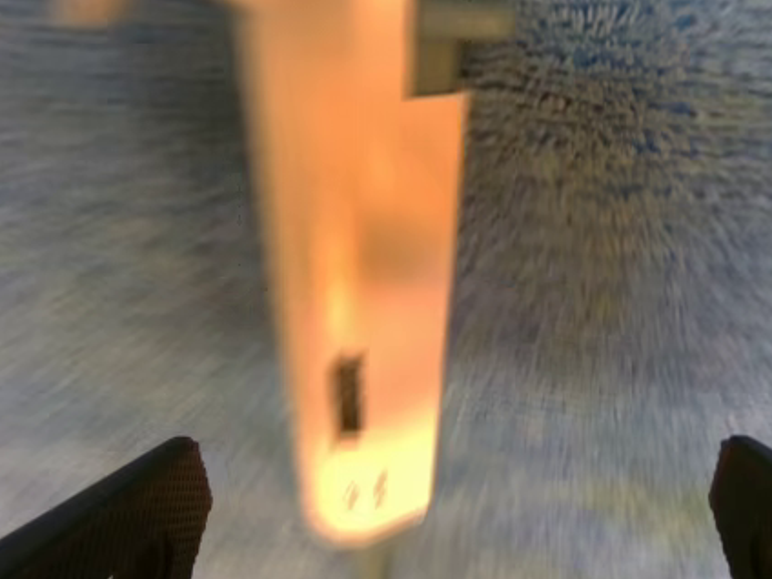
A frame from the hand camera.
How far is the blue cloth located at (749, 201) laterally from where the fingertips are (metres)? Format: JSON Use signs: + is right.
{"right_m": 0.06}

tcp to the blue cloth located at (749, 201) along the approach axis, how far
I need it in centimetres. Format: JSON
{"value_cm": 4}

